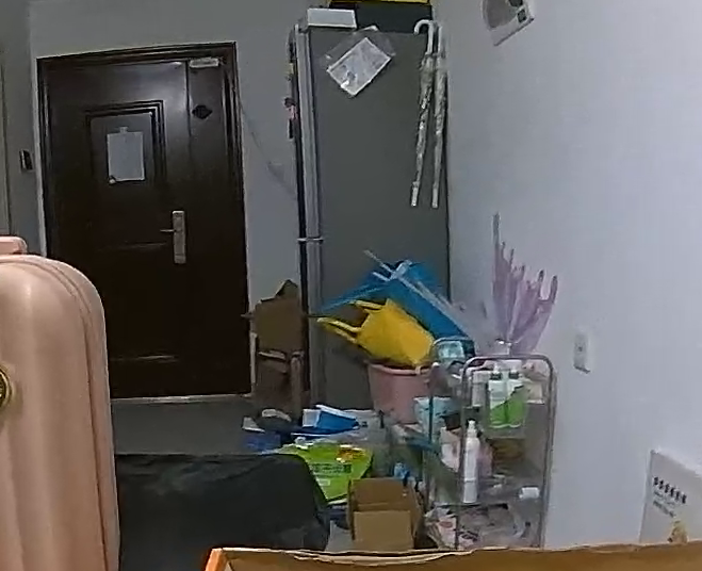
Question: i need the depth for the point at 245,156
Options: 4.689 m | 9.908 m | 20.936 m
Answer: 4.689 m

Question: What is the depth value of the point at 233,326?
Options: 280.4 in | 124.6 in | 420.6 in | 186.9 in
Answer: 186.9 in

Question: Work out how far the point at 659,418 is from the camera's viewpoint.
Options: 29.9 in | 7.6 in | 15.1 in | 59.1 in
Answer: 59.1 in

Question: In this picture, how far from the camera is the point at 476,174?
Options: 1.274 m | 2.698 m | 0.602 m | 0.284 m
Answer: 2.698 m

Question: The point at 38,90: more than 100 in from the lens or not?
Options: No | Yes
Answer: Yes

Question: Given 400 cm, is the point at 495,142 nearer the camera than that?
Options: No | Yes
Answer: Yes

